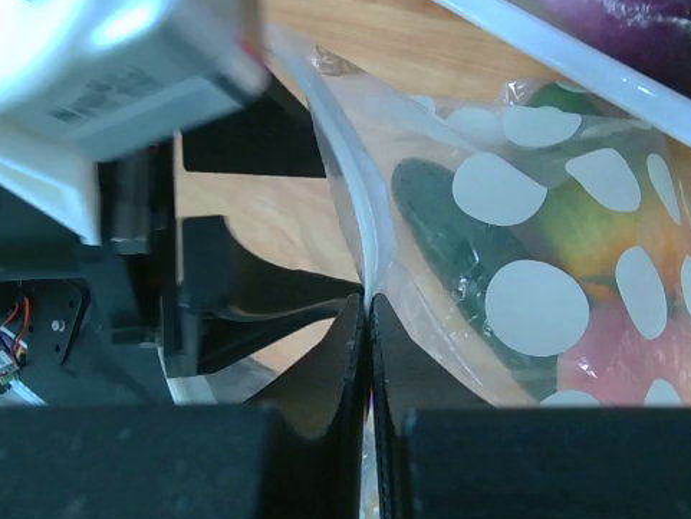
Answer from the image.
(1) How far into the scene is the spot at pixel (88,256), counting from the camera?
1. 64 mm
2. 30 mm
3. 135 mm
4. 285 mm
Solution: 3
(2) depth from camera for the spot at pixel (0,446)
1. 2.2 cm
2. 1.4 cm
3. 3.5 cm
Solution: 3
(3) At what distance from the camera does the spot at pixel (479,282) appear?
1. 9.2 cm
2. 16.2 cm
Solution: 2
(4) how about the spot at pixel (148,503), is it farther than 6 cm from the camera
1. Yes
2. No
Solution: 2
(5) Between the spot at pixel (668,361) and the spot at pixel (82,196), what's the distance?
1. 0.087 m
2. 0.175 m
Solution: 2
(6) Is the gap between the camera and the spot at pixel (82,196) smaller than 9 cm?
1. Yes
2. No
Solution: 2
